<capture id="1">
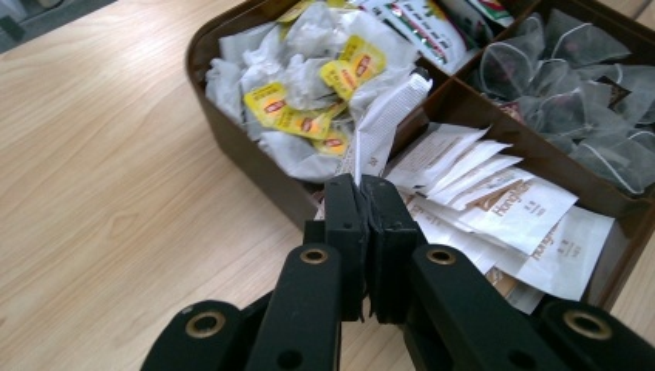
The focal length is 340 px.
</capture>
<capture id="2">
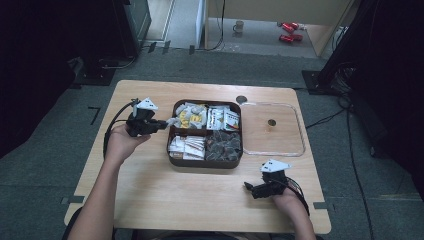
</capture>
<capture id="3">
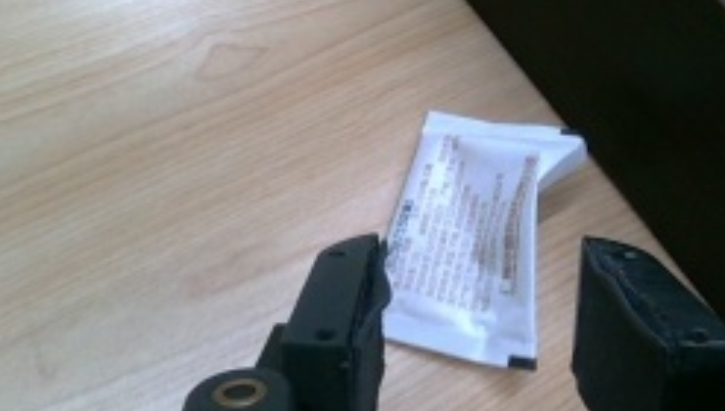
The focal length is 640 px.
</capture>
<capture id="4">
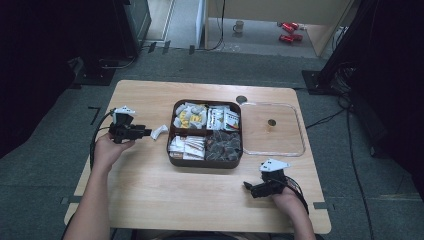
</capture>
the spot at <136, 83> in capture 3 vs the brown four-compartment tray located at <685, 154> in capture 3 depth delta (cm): 3
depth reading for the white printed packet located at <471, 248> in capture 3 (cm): 16
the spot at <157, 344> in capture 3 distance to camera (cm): 15
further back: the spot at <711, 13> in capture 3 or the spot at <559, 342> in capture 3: spot at <559, 342> in capture 3
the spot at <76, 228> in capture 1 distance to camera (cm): 21
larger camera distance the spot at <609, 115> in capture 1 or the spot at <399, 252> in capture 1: spot at <609, 115> in capture 1
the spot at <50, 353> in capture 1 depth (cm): 18
